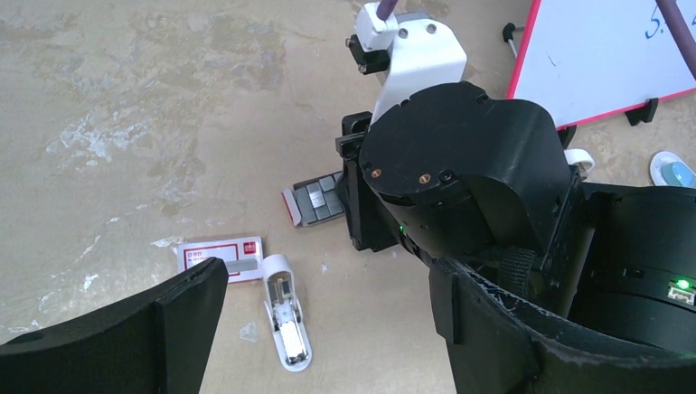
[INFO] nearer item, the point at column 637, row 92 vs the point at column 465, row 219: The point at column 465, row 219.
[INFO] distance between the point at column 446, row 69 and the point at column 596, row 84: 29.3 cm.
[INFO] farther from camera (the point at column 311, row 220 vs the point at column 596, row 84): The point at column 596, row 84.
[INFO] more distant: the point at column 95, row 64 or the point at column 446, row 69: The point at column 95, row 64.
